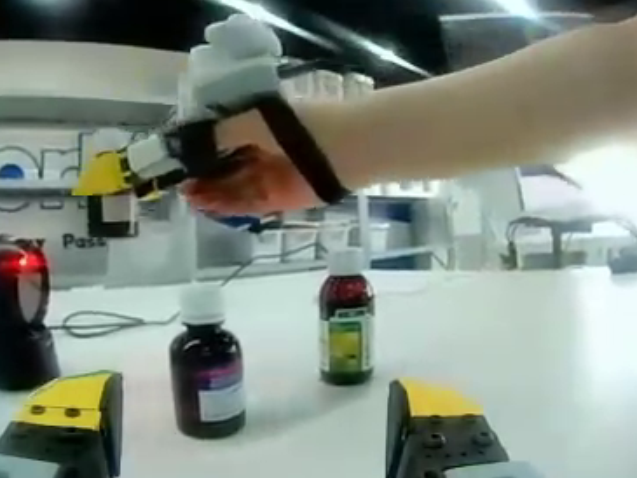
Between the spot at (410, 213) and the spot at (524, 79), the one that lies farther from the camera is the spot at (410, 213).
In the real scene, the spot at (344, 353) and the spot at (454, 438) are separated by 225 mm, point to point.
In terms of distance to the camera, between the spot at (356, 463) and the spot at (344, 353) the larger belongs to the spot at (344, 353).
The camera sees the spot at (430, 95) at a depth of 226 mm.
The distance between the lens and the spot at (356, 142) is 237 mm.
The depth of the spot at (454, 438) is 77 mm.
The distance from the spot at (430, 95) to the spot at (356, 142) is 61 mm.
